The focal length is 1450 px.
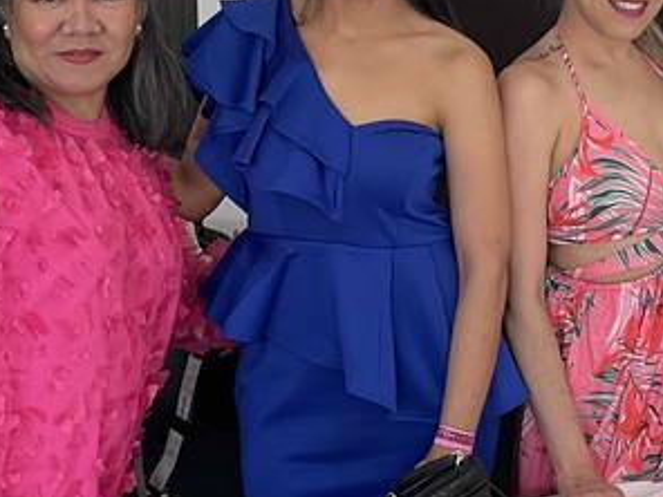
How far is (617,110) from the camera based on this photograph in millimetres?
2342

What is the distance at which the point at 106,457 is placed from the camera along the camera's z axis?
203 cm

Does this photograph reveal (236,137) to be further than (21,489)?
Yes

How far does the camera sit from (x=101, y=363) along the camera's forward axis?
6.39 ft

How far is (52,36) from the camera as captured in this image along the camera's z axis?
6.45 feet

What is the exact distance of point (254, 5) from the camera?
2359 millimetres

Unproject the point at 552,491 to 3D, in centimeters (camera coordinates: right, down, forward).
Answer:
(35, 39, 237)

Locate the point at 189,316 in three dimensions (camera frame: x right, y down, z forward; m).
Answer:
(-0.24, 0.11, 2.41)

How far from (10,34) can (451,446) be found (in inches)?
34.3

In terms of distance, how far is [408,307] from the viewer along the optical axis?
2249mm

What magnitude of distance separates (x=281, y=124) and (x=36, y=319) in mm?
545

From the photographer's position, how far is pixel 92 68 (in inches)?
78.5

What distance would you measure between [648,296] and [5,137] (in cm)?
104

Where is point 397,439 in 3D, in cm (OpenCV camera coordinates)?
(10, 30, 233)

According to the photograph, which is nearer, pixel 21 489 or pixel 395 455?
pixel 21 489

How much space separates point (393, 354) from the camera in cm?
224

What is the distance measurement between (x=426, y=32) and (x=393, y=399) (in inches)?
22.5

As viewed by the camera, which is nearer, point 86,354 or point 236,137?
point 86,354

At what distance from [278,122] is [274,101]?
0.03m

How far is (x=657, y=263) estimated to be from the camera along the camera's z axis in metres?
2.33

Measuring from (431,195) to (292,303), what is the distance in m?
0.28
